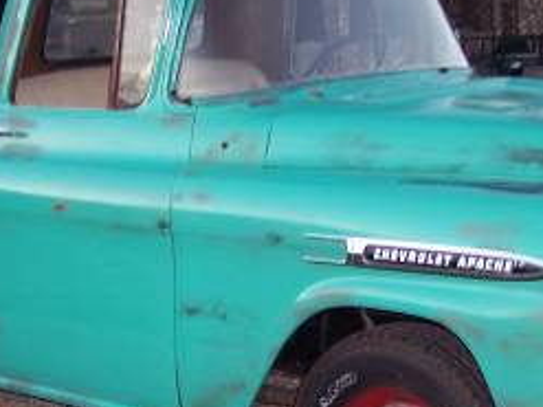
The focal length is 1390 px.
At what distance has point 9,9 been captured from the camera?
543cm

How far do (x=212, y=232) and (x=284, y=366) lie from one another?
619mm

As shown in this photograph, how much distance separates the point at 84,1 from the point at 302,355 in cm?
158

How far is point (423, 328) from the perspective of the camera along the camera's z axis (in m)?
4.32

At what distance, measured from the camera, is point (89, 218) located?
193 inches

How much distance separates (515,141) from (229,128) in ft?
3.23

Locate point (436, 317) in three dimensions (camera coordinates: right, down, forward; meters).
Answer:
(0.48, 0.33, 4.05)

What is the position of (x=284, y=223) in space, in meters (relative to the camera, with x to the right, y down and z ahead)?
(0.04, 0.06, 4.40)

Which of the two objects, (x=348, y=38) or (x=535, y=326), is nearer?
(x=535, y=326)

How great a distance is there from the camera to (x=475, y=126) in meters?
4.45

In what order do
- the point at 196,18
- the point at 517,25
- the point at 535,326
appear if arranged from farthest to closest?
the point at 517,25
the point at 196,18
the point at 535,326

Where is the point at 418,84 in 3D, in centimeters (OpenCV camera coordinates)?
(56, -45, 532)

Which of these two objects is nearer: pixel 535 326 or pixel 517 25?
pixel 535 326

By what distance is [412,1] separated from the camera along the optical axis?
5.61m

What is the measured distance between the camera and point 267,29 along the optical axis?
16.5 ft

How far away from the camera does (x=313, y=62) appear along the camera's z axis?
201 inches

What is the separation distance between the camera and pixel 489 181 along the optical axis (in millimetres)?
4248

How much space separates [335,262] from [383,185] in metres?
0.28

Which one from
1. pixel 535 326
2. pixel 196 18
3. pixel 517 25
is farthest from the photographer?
pixel 517 25

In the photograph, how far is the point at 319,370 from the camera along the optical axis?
4.45 meters

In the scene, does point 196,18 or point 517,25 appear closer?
point 196,18

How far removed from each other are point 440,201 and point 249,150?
2.65ft

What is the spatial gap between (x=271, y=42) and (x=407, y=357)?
138 centimetres
